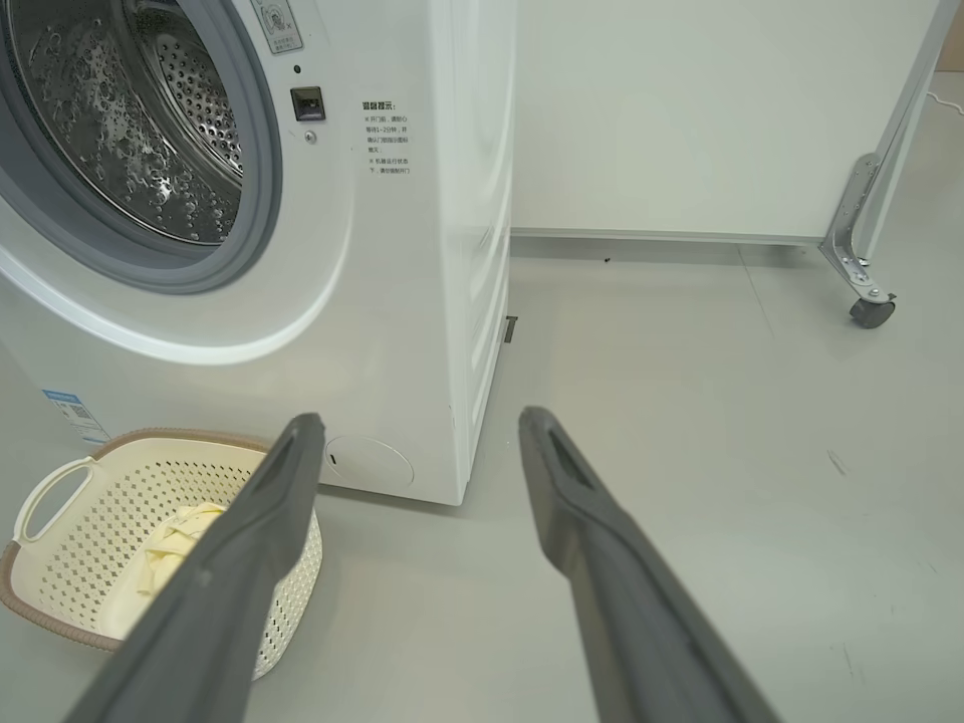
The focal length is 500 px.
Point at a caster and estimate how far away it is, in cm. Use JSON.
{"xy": [868, 312], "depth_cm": 77.4}
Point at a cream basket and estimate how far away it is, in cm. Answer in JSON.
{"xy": [163, 470], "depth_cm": 58.9}
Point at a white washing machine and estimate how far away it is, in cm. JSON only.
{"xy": [323, 299], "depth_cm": 42.1}
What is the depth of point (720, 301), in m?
0.876
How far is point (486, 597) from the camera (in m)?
0.523
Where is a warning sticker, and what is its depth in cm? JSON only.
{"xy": [386, 118], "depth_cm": 31.1}
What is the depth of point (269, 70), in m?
0.326
